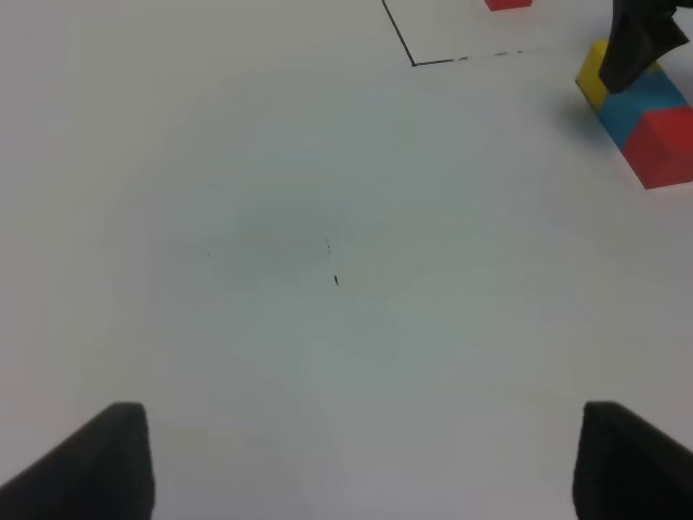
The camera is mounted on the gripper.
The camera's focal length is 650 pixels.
**Across and up/down, how far is the cyan-blue block from where the TCP is pointing?**
Right: 211 mm / up: 4 mm.

**left or right to line up w/ the red cube at pixel (x=657, y=151)?**
Right.

**Advance the TCP 500 mm along its approach direction: would it remain short of the red cube at pixel (x=657, y=151)? Write 1 for yes and 0 for no.**
0

**How far is the cyan-blue block from me, looking through this camera?**
467 mm.

